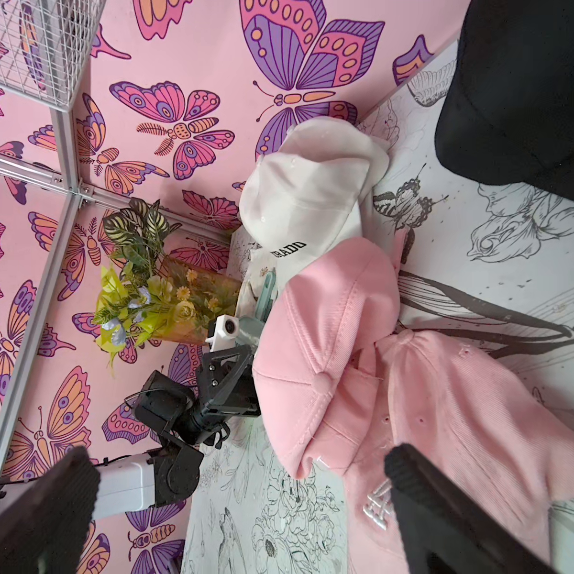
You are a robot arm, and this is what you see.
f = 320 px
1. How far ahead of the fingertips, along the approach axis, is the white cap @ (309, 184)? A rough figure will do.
27 cm.
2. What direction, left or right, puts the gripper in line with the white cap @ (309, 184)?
Right.
